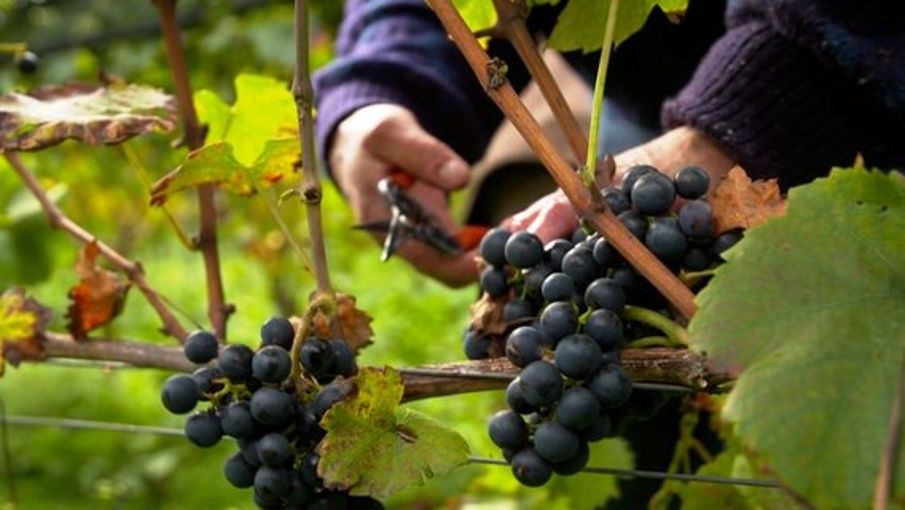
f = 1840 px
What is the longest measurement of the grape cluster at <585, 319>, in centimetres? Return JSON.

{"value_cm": 15.9}

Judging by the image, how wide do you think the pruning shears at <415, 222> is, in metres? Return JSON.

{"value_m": 0.041}

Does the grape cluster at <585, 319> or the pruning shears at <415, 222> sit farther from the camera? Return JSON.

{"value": "pruning shears"}

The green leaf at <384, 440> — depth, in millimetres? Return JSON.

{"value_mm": 848}

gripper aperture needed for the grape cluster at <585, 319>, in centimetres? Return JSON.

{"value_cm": 10.8}

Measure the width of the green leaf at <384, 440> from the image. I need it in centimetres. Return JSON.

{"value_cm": 6.5}

